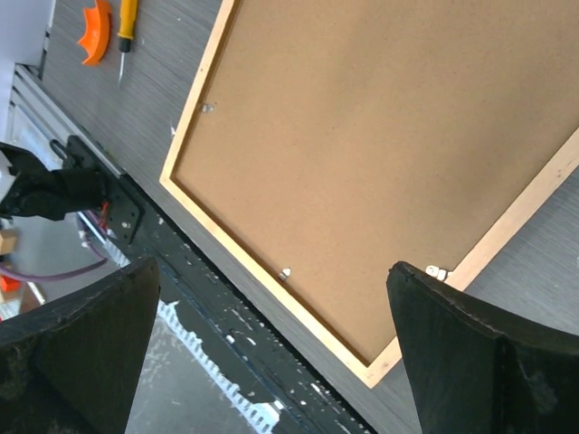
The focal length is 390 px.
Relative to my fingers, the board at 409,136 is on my right.
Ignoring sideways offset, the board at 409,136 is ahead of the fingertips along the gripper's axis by 17.6 centimeters.
